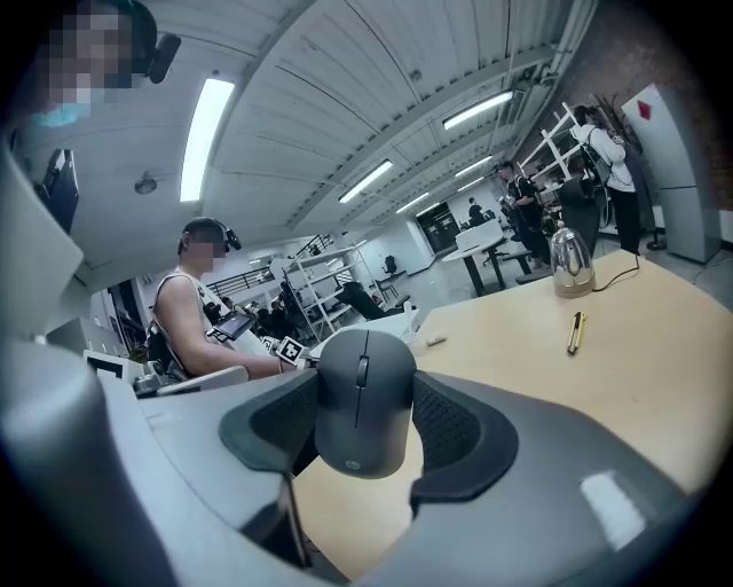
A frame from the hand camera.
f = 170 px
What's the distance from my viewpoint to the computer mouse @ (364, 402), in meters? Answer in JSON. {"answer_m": 0.08}
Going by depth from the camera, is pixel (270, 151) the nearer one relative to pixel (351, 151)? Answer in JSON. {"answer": true}
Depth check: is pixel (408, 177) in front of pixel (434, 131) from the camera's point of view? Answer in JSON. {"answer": false}
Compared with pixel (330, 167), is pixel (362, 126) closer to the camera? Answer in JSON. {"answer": true}
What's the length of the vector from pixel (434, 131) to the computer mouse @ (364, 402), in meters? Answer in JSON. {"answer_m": 3.86}
